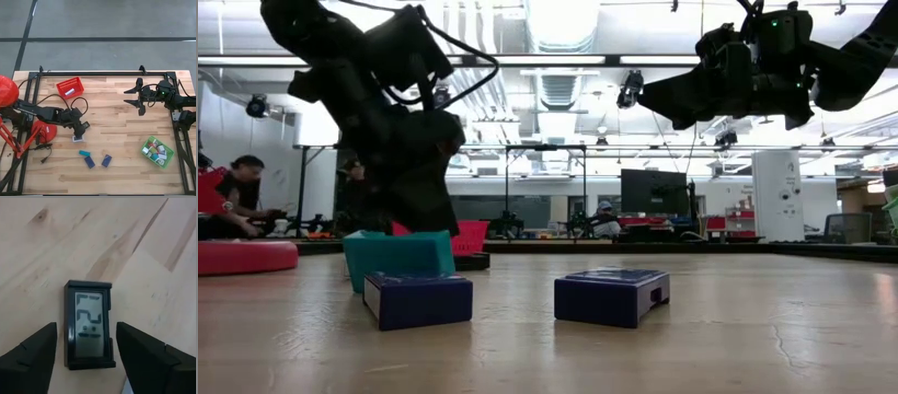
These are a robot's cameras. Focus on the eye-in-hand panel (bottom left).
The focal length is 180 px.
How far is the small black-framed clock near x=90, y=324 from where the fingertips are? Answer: 2.1 centimetres
